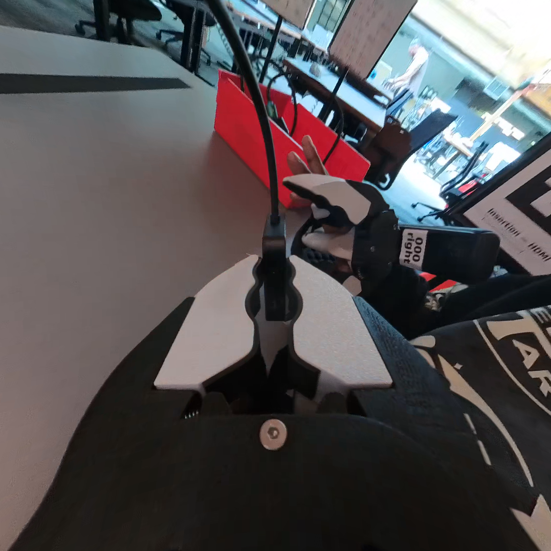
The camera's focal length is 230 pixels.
Which one is closer to the lens, pixel (393, 179) or pixel (247, 139), in this image?
=> Pixel (247, 139), I think.
How far does pixel (498, 121) lie from the point of view of this shot?
=> That's 438cm.
Tell me the distance from the viewpoint to pixel (16, 177).
=> Approximately 24cm.
For pixel (436, 120) and pixel (162, 45), whose distance to the camera is larger?
=> That would be pixel (162, 45).
